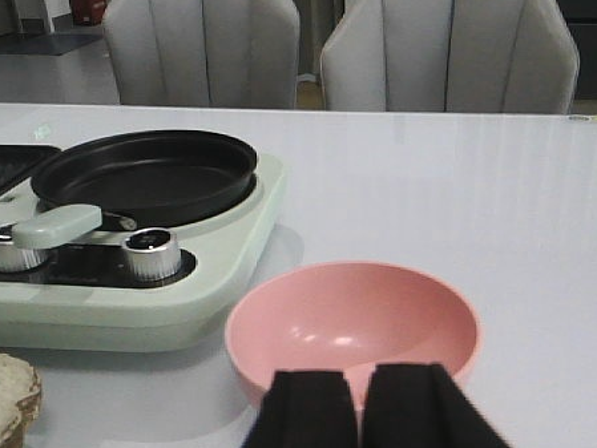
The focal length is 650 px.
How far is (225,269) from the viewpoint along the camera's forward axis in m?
0.40

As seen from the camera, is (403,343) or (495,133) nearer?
(403,343)

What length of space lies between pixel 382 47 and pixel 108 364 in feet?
3.32

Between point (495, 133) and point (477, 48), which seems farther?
point (477, 48)

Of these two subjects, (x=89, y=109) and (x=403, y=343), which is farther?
(x=89, y=109)

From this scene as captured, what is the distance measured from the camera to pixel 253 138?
0.80 m

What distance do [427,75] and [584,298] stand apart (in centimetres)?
91.7

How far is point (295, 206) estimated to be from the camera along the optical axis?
61.8cm

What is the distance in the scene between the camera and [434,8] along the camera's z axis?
127.8 cm

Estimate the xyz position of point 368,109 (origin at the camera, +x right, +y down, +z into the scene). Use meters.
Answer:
(0.139, -0.225, 1.286)

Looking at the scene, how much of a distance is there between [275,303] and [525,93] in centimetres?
96.7

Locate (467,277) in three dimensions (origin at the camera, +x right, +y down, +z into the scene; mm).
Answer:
(127, 40, 486)

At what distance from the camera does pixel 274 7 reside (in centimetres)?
165.5

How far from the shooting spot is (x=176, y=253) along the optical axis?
0.39 metres

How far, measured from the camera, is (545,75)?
1.15 meters

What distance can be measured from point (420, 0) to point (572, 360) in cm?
102.8

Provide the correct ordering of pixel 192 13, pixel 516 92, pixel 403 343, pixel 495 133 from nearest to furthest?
pixel 403 343, pixel 495 133, pixel 516 92, pixel 192 13

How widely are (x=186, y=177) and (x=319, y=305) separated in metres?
0.20

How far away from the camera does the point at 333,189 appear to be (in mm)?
651

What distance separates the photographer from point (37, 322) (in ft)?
1.25

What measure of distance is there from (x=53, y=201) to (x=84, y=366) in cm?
12.3

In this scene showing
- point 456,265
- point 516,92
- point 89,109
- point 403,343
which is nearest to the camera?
point 403,343

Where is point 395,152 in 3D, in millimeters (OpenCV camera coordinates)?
(111, -82, 745)
